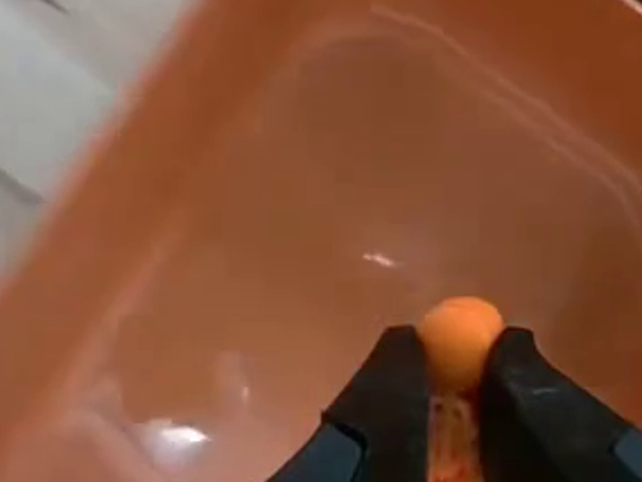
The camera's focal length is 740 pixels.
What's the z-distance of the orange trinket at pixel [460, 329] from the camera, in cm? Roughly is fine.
About 10 centimeters
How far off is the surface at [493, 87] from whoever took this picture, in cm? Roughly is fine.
About 18 centimeters
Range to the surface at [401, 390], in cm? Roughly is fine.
About 8 centimeters
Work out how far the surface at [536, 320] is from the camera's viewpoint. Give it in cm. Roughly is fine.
About 18 centimeters
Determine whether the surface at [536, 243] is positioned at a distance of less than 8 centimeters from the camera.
No
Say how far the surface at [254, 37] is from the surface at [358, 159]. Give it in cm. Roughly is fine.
About 4 centimeters
